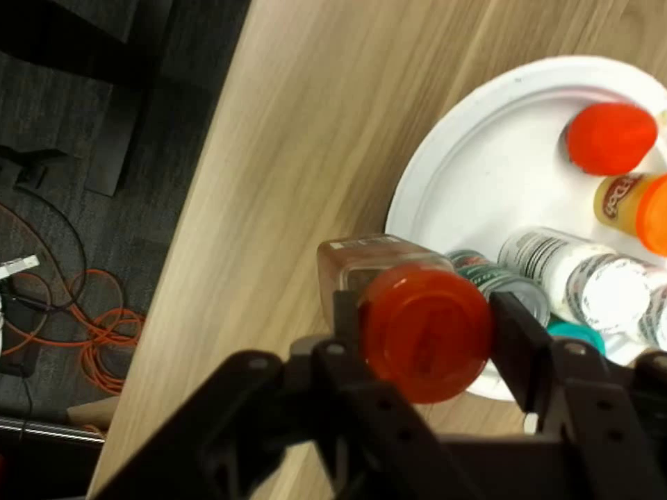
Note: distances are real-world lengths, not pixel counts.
- spatial distance the spot at (634, 401) to the spot at (618, 268): 6.4 in
- the spot at (633, 395) z-depth: 4.5 in
- the spot at (453, 54) depth (from camera): 11.8 in
- depth reading for the spot at (618, 268): 10.1 in
- camera-to-spot at (486, 269) distance: 11.4 in
- dist the spot at (248, 110) to the spot at (633, 395): 9.4 in
